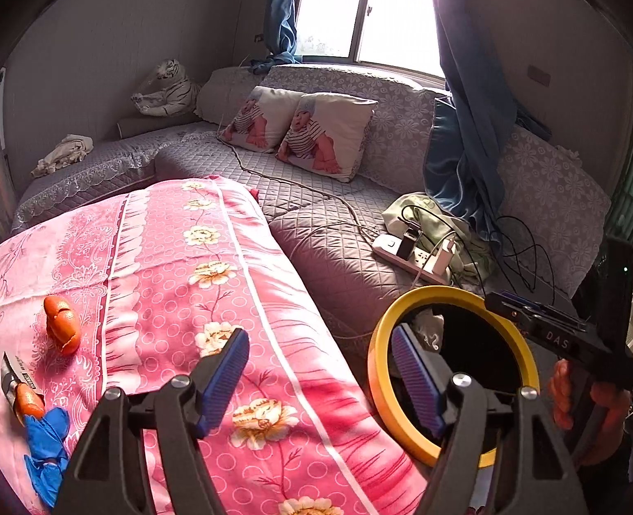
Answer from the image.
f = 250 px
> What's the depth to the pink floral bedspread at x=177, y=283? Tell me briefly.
0.250 m, roughly.
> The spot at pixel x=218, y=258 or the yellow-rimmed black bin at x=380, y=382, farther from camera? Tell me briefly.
The spot at pixel x=218, y=258 is further.
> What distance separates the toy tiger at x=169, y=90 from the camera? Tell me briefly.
It's about 1.446 m away.
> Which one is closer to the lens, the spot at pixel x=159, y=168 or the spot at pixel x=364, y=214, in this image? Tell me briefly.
The spot at pixel x=364, y=214 is in front.
